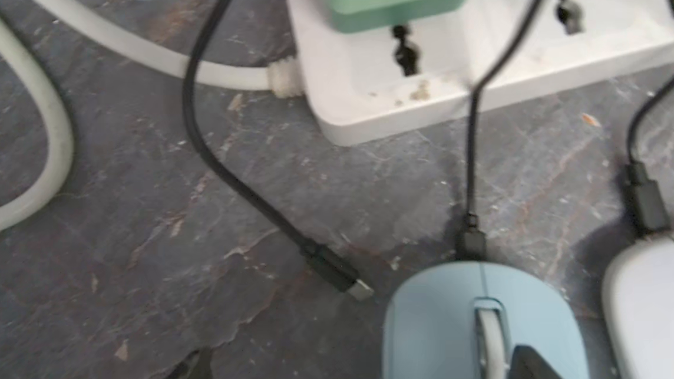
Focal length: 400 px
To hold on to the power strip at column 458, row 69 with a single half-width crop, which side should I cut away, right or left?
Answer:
left
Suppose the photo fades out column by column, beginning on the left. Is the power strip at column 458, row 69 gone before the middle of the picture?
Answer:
no
